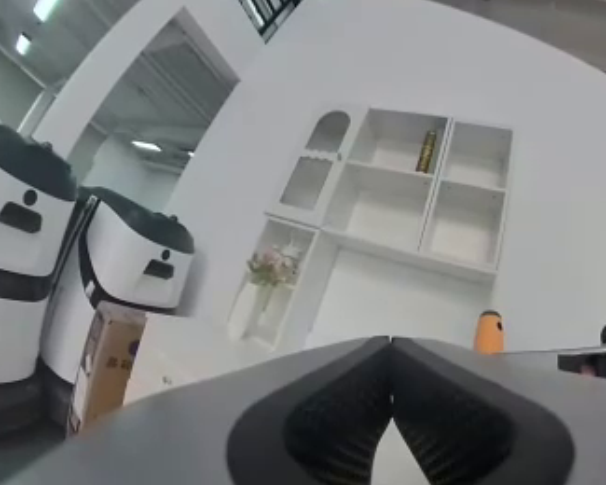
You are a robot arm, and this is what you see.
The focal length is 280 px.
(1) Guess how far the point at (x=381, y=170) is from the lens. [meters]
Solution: around 1.149 meters
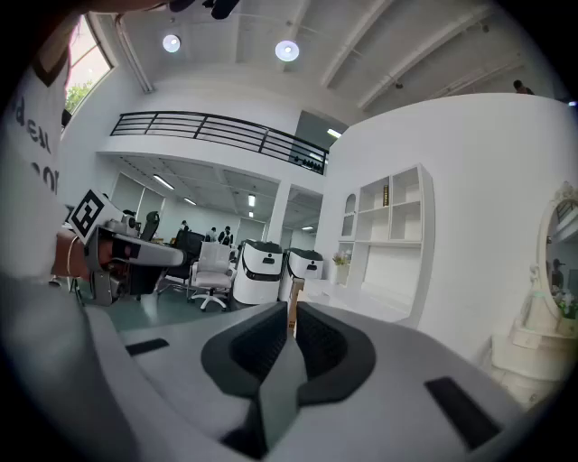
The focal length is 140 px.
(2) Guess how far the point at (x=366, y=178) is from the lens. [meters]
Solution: around 1.759 meters
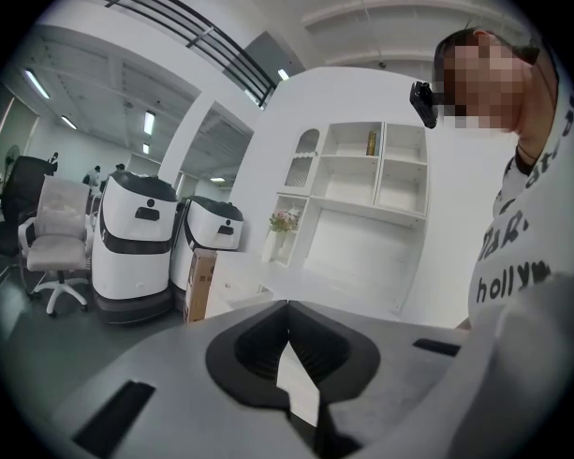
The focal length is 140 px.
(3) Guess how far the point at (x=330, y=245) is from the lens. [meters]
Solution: around 1.065 meters
